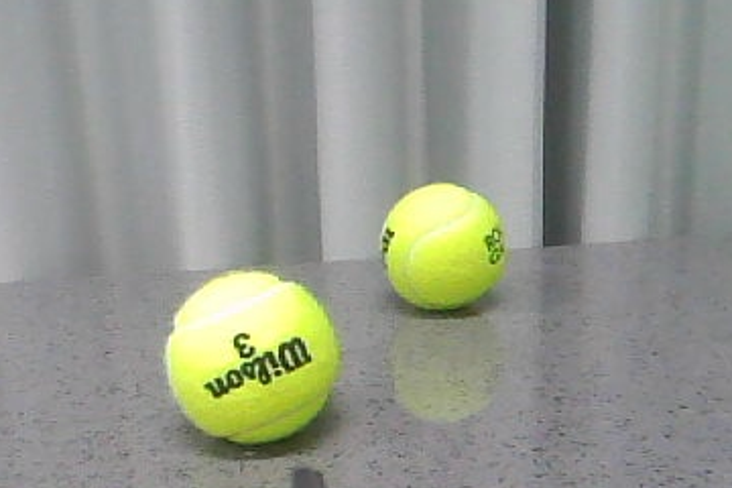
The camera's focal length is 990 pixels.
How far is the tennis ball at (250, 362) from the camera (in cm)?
38.1
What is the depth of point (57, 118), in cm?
65.4
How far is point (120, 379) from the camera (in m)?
0.476
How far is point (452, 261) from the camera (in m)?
0.520
